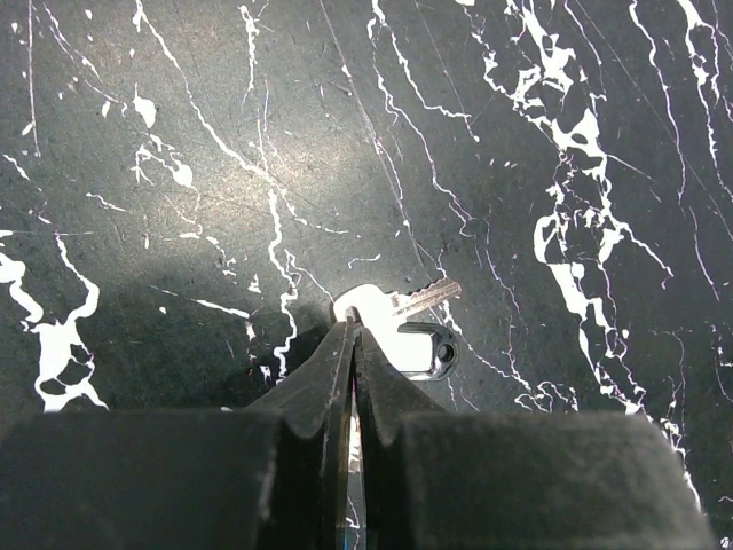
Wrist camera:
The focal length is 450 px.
> By how much does the camera's distance to the white-headed key seen at (384, 307) exceed its distance to the surface at (118, 358) in inches?
about 1.1in
> The surface at (641, 17) further away than the surface at (288, 182)? Answer yes or no.
yes
> From the camera's point of view, is the surface at (152, 189) more than 2.3in away? Answer yes or no.
yes
